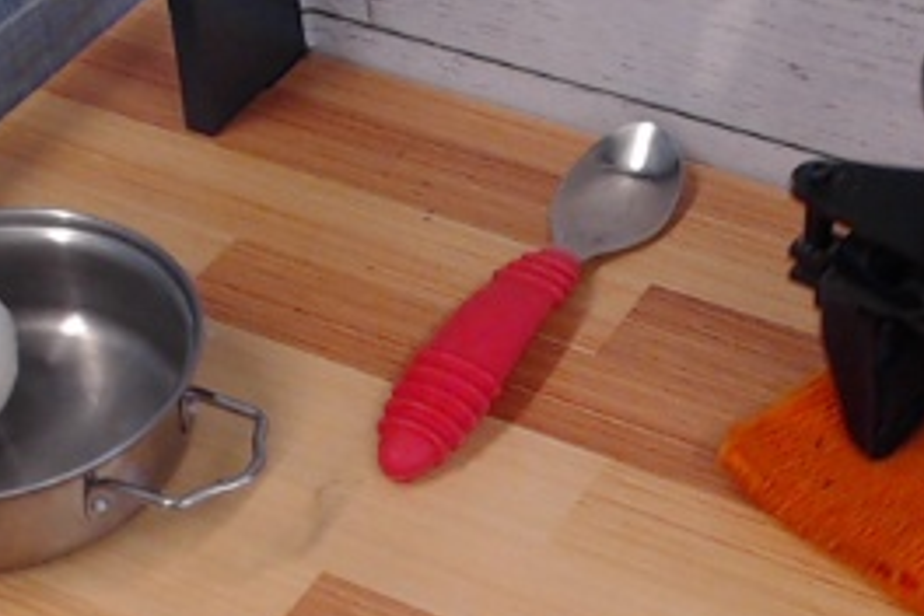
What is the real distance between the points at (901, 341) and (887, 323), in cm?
0.7
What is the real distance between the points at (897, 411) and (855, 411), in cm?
1.6
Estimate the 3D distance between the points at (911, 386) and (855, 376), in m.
0.024
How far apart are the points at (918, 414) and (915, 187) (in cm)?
6.1
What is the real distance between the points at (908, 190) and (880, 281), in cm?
2.1
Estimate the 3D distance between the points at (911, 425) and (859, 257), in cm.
5.3
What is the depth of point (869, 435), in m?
0.481
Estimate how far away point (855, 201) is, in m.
0.460
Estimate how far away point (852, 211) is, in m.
0.457
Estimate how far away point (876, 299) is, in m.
0.463
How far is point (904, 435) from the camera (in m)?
0.497
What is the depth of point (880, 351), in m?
0.466
